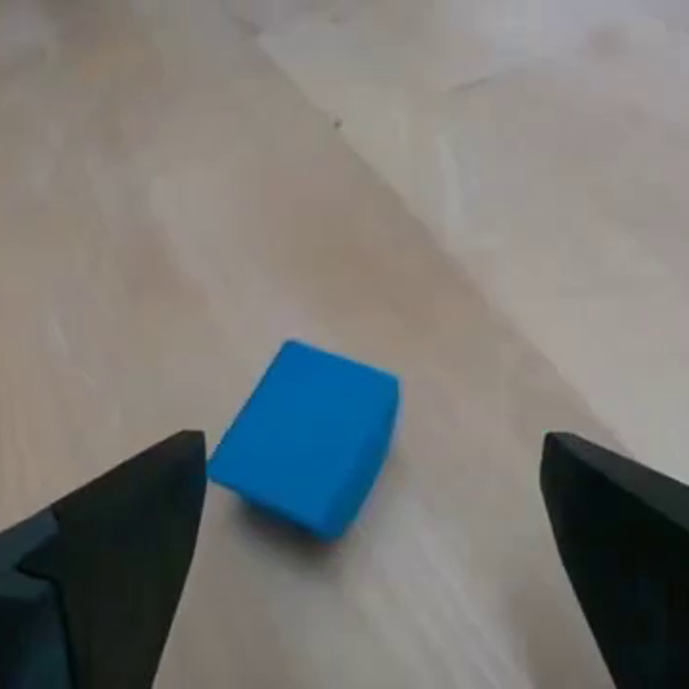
TCP to the blue block along tool axis: 2.1 centimeters.
L/R offset to the blue block: 1.3 centimeters to the left.
